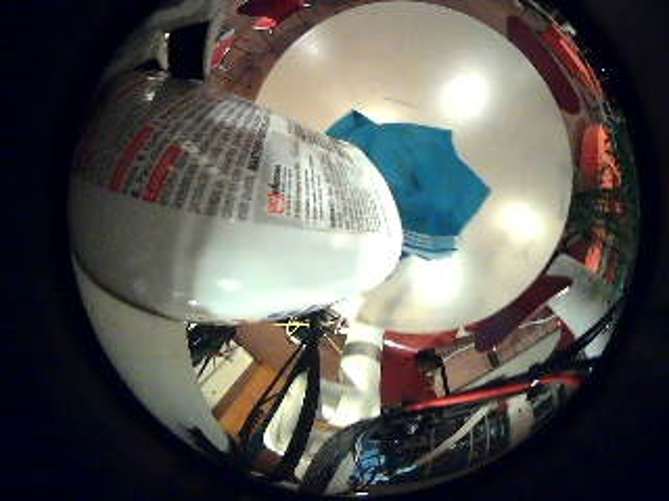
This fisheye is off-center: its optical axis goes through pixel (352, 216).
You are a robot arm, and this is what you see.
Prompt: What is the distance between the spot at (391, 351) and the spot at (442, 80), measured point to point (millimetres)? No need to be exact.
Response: 1385mm

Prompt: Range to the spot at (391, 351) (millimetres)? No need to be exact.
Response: 825mm

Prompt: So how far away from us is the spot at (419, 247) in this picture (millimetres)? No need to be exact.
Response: 246mm

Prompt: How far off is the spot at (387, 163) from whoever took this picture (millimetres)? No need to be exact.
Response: 264mm

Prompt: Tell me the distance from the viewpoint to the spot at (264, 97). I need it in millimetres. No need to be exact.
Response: 342mm

